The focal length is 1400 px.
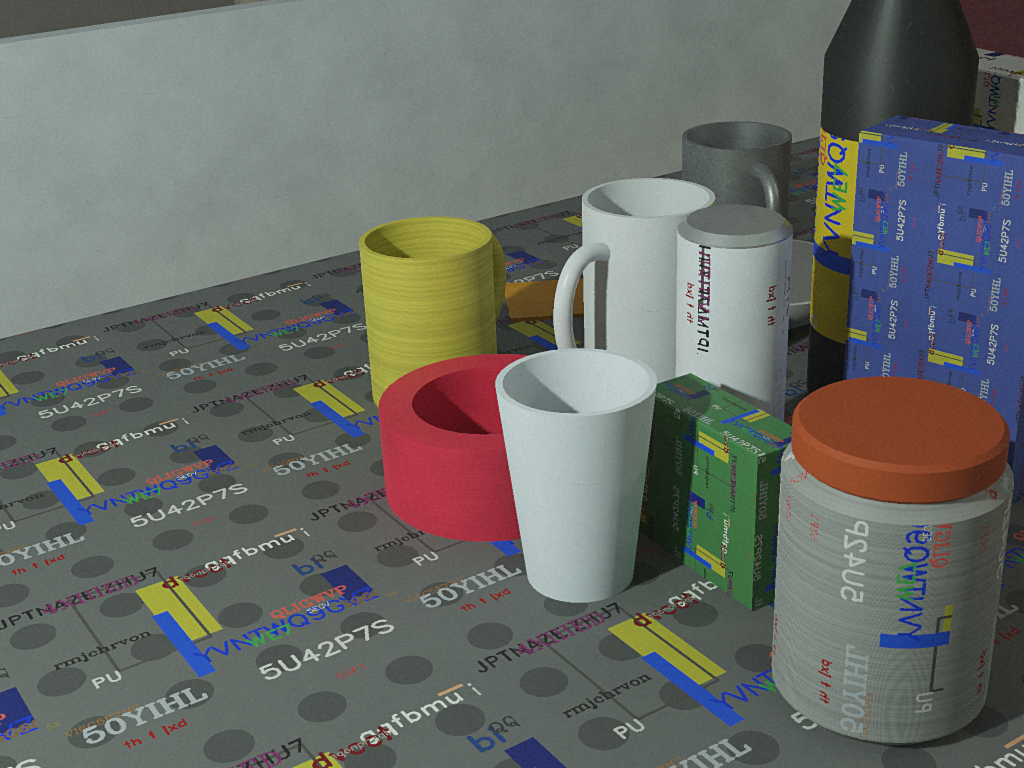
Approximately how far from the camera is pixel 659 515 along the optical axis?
639mm

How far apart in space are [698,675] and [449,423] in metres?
0.220

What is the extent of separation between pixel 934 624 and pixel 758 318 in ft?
0.646

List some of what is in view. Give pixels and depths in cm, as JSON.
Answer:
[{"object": "mug", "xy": [429, 293], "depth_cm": 74.3}, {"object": "can", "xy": [735, 301], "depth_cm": 63.9}]

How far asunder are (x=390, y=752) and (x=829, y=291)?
361 millimetres

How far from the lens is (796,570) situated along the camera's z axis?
0.505 metres

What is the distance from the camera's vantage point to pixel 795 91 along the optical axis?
1375mm

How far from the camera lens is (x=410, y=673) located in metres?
0.567

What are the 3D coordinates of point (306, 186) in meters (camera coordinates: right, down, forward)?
(-0.163, -0.156, 1.110)

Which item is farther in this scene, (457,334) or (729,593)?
(457,334)

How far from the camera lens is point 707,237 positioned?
0.634 meters

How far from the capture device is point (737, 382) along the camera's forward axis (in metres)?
0.656

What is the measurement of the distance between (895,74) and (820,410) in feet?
0.813

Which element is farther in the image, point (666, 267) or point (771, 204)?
point (771, 204)

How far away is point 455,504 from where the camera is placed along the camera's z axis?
2.136 feet

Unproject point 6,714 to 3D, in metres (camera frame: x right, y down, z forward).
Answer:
(-0.199, 0.130, 0.553)

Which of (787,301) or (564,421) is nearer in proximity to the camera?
(564,421)

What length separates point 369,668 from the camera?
571 millimetres
